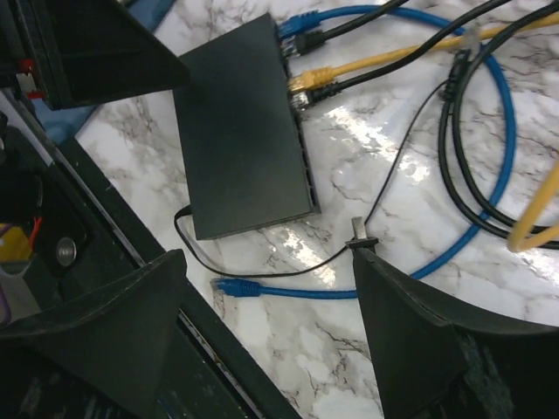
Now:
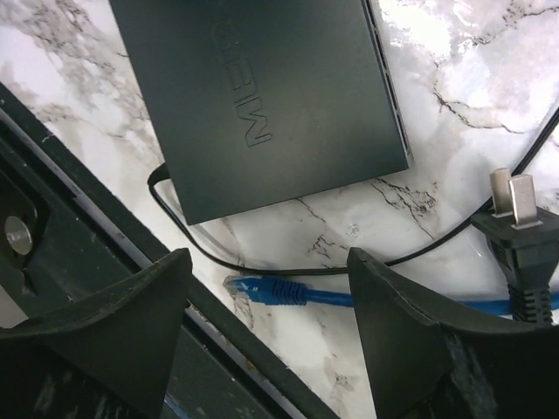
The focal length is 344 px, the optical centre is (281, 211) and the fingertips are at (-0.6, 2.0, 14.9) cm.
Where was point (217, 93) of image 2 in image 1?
[226, 171]
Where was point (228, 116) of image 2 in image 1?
[230, 182]
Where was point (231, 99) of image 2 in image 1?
[233, 175]
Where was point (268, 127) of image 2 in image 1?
[249, 188]
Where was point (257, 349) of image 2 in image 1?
[224, 335]
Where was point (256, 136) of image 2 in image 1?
[243, 192]
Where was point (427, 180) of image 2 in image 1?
[327, 224]
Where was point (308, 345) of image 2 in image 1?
[258, 328]
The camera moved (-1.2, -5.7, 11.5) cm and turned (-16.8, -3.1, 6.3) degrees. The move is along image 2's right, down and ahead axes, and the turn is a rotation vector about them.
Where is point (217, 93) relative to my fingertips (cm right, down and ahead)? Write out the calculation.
In image 1: (226, 171)
Lens distortion: small
Corrected for the turn = (226, 171) rotated by (16.8, 3.1, -6.3) degrees = (231, 69)
Disparity in y = 69 − 93 = -24 px
Pixels from centre = 69 − 211 = -142 px
Depth = (focal length × move down − pixels from centre × move ahead) / disparity = (344 × (-5.7) − (-142) × 11.5) / (-24) = (-1960.8 − (-1633)) / (-24) = -327.8 / (-24) = 13.7 cm
Right of the camera = (x − centre x) × depth / focal length = (217 − 281) × 13.7 / 344 = -2.5 cm
Down from the camera = (y − centre y) × depth / focal length = (93 − 211) × 13.7 / 344 = -4.7 cm
From the fingertips = (right, down, depth) − fingertips = (-2.5, -4.7, 13.7) − (-0.6, 2.0, 14.9) = (-1.9, -6.7, -1.2) cm
If I closed now, would that point be between the fingertips? no
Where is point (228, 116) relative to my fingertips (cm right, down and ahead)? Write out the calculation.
In image 1: (230, 182)
Lens distortion: small
Corrected for the turn = (230, 182) rotated by (16.8, 3.1, -6.3) degrees = (237, 81)
Disparity in y = 81 − 116 = -35 px
Pixels from centre = 81 − 211 = -130 px
Depth = (focal length × move down − pixels from centre × move ahead) / disparity = (344 × (-5.7) − (-130) × 11.5) / (-35) = (-1960.8 − (-1495)) / (-35) = -465.8 / (-35) = 13.3 cm
Right of the camera = (x − centre x) × depth / focal length = (228 − 281) × 13.3 / 344 = -2.0 cm
Down from the camera = (y − centre y) × depth / focal length = (116 − 211) × 13.3 / 344 = -3.7 cm
From the fingertips = (right, down, depth) − fingertips = (-2.0, -3.7, 13.3) − (-0.6, 2.0, 14.9) = (-1.4, -5.7, -1.6) cm
If I closed now, would that point be between the fingertips? no
